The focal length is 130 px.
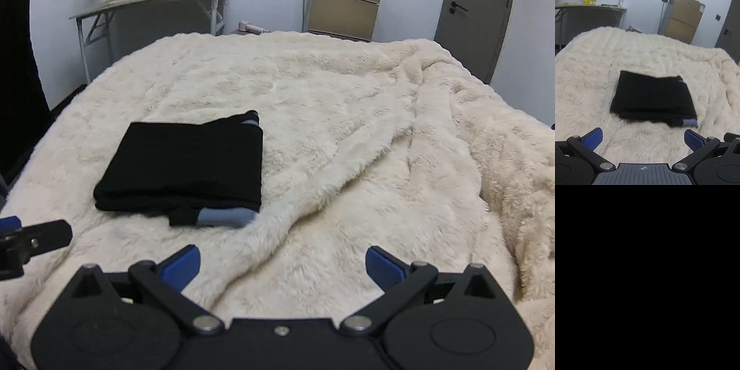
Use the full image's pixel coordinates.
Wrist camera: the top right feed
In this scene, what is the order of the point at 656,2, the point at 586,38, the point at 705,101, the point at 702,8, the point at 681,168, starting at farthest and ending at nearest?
1. the point at 656,2
2. the point at 702,8
3. the point at 586,38
4. the point at 705,101
5. the point at 681,168

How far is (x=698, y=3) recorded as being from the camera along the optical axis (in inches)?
44.44

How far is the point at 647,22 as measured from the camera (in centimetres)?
162.1

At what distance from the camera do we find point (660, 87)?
386 mm

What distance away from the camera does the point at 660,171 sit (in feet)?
0.184

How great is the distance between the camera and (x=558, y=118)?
0.212 metres

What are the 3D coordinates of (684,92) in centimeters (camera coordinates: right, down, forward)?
(12.1, -0.1, 40.0)

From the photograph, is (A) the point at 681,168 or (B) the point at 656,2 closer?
(A) the point at 681,168

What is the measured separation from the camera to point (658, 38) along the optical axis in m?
0.970

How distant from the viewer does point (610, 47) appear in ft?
1.883

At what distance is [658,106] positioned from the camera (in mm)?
318

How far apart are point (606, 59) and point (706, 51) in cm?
79.0

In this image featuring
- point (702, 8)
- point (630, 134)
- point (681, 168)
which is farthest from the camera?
point (702, 8)

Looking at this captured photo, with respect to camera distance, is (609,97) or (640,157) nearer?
(640,157)

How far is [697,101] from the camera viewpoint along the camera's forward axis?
426mm

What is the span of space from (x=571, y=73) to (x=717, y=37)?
2247 millimetres

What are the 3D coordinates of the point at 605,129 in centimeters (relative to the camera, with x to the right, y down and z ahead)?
(-8.9, 7.6, 24.7)

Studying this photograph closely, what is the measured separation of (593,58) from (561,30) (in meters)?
1.657

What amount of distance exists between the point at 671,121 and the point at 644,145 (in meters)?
0.096

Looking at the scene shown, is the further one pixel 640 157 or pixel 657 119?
pixel 657 119

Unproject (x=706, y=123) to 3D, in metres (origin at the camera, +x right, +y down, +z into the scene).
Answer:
(0.161, 0.082, 0.306)

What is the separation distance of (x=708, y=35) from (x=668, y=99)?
198.5 cm
